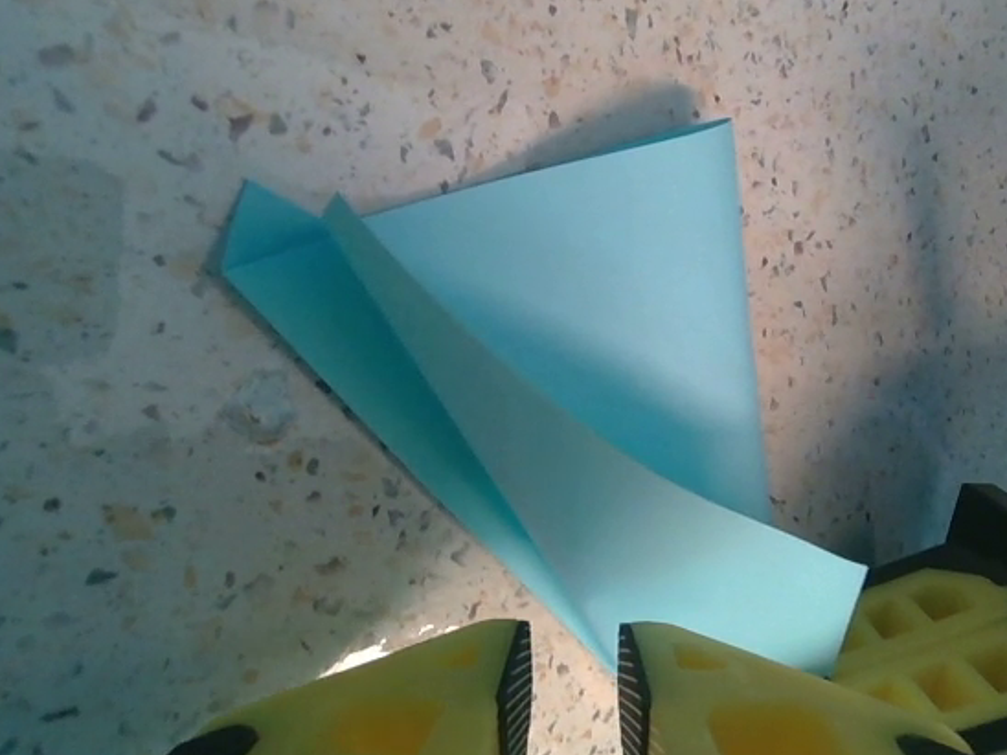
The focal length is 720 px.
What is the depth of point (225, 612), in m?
0.086
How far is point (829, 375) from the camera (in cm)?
16.2
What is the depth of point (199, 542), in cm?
8.3
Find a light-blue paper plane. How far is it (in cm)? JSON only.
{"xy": [535, 333], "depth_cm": 10.6}
